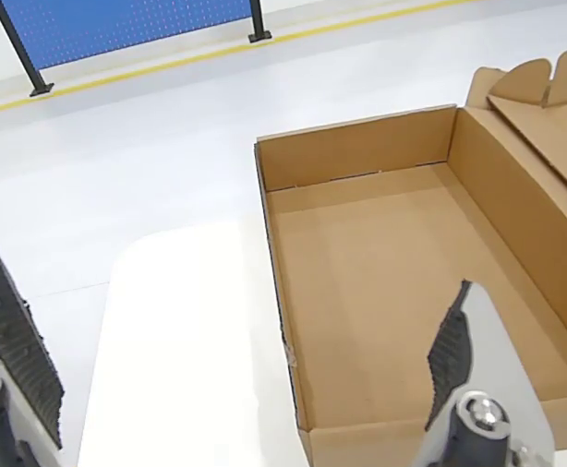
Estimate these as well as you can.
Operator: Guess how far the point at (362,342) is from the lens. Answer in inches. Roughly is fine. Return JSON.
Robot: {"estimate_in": 14}
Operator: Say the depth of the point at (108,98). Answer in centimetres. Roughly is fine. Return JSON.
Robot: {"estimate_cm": 232}
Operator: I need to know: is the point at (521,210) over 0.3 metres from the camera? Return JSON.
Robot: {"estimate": true}
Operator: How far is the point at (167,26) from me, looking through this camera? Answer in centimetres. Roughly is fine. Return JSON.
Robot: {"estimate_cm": 249}
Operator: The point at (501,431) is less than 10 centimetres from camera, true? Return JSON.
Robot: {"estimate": true}
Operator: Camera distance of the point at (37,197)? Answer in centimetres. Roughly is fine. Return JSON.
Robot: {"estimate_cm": 176}
